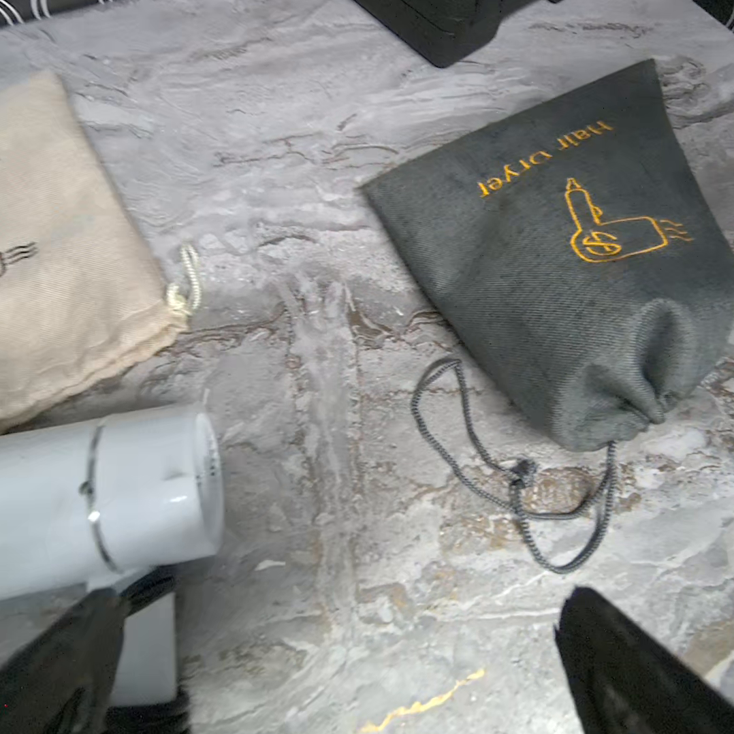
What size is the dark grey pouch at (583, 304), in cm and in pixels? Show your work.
Actual span ≈ 21.1 cm
Endpoints: (505, 119), (638, 432)
Span in the image = √((638 - 505)² + (432 - 119)²) = 340 px
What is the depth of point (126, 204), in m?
0.32
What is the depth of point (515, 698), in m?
0.22
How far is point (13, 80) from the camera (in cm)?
36.3
